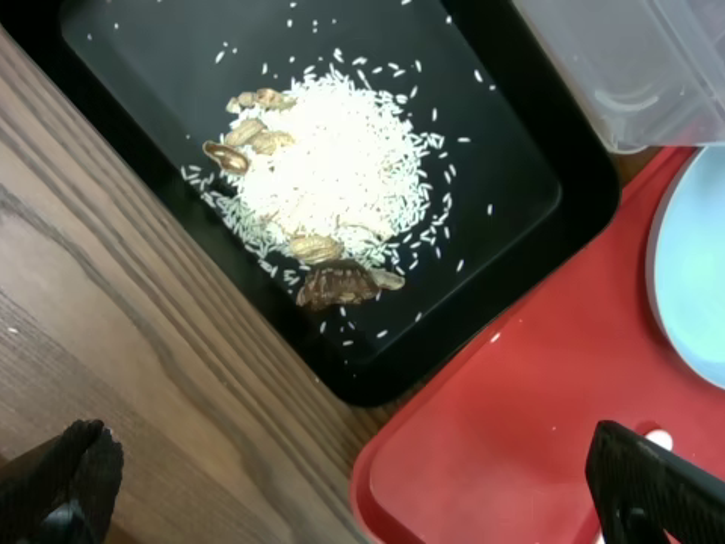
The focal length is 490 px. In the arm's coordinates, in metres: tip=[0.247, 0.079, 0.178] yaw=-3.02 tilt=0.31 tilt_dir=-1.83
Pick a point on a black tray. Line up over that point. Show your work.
Black tray: at (174, 91)
Where the gripper would land: (316, 285)
Offset right in the picture ≈ -0.072 m
Offset up in the picture ≈ 0.098 m
Picture right, in the arm's axes = (cos(yaw), sin(yaw)) = (cos(-3.02), sin(-3.02)) = (-0.993, -0.121)
Picture up, in the arm's axes = (-sin(yaw), cos(yaw)) = (0.121, -0.993)
Move = offset right × picture right + offset up × picture up = -0.072 × (-0.993, -0.121) + 0.098 × (0.121, -0.993) = (0.083, -0.089) m
New position = tip + move = (0.247, 0.079) + (0.083, -0.089) = (0.330, -0.010) m
Distance to move = √(0.083² + (-0.089)²) = 0.122 m
Lined up to begin with (within 0.02 m)? 0.122 ≥ 0.02, so no
